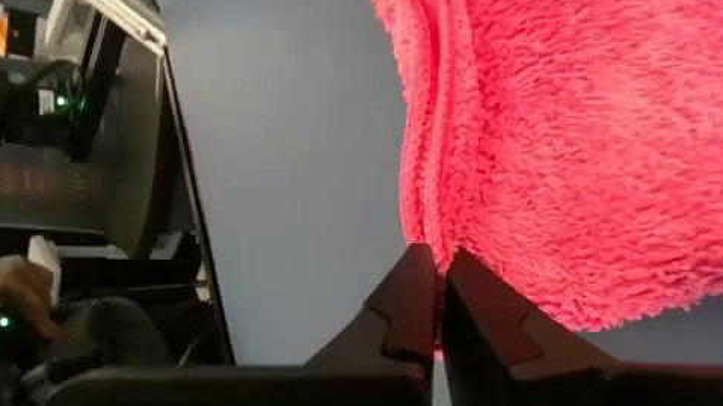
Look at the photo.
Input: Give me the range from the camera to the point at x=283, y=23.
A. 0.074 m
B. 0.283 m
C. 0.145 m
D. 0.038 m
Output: B
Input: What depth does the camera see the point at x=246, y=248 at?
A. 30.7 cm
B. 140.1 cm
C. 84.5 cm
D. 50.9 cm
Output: A
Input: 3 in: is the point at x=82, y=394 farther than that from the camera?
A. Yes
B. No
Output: B
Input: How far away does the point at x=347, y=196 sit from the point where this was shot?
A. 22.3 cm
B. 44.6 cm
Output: A
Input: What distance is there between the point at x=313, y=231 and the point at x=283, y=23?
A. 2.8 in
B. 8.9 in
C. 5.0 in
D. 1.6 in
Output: C
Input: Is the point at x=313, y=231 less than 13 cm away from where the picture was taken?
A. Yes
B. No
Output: B
